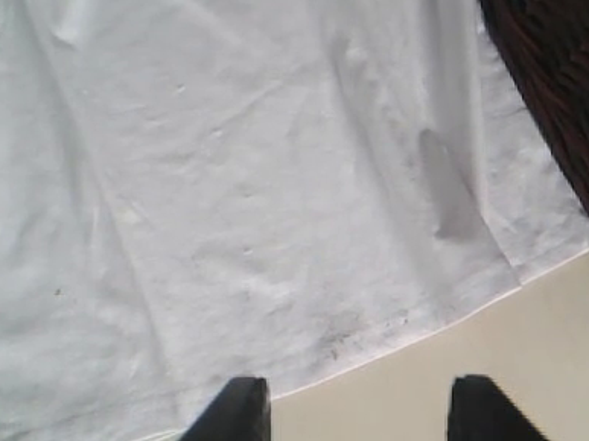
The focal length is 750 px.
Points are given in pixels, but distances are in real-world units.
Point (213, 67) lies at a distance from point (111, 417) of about 206 mm.
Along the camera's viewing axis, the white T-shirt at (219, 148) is 445 mm out.
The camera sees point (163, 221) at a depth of 432 mm.
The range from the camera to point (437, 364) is 430 mm.
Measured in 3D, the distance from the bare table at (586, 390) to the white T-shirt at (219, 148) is 261 mm.
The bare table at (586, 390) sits 437 mm from the camera.
